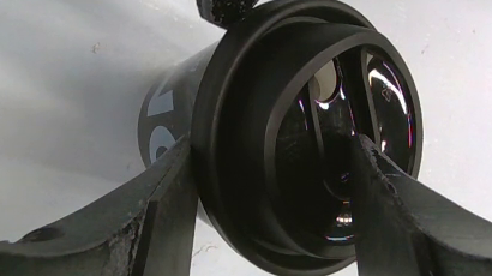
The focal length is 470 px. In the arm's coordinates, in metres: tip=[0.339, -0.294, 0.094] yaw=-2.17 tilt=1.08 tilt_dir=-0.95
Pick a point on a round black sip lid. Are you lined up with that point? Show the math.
Round black sip lid: at (301, 77)
Going straight down, the gripper lands at: (274, 149)
Offset right in the image ~ -0.006 m (measured in the arm's xy plane; from this camera angle, the point appears right of the landing spot)
Offset up in the image ~ 0.020 m
Image right, in the arm's axes = (cos(yaw), sin(yaw)) = (cos(-2.17), sin(-2.17)) = (-0.564, -0.826)
Image up, in the arm's axes = (-sin(yaw), cos(yaw)) = (0.826, -0.564)
Move = offset right * image right + offset up * image up = -0.006 * (-0.564, -0.826) + 0.020 * (0.826, -0.564) = (0.020, -0.006) m
Goal = tip + move = (0.339, -0.294) + (0.020, -0.006) = (0.359, -0.300) m
Distance to move = sqrt(0.020**2 + (-0.006)**2) = 0.021 m
Lined up (within 0.02 m)? 0.021 >= 0.02, so no
